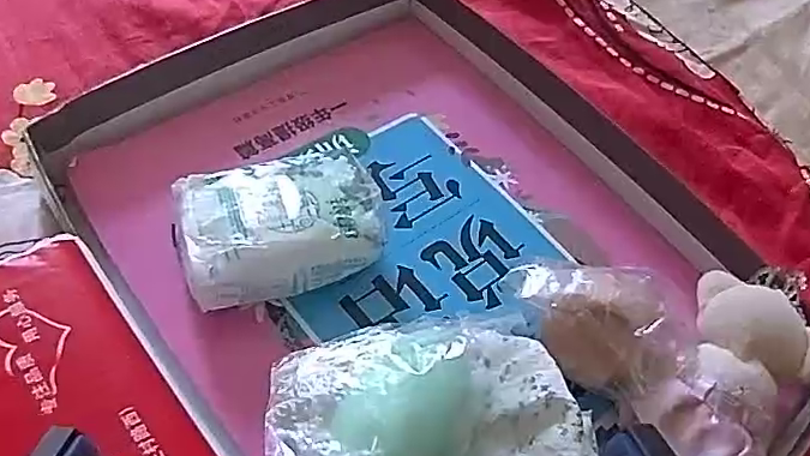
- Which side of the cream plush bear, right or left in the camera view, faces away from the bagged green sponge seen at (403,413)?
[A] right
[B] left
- A
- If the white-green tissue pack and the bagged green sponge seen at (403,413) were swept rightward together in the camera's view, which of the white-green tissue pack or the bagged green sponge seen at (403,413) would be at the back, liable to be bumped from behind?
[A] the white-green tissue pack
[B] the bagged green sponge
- A
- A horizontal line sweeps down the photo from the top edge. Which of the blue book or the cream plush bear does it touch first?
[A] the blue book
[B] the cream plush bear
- A
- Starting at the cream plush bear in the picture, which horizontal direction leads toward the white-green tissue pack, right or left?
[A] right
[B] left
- B
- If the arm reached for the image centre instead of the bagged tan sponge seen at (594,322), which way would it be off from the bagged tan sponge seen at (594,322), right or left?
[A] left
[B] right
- A
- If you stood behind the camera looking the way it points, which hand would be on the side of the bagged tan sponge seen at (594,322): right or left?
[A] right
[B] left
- A
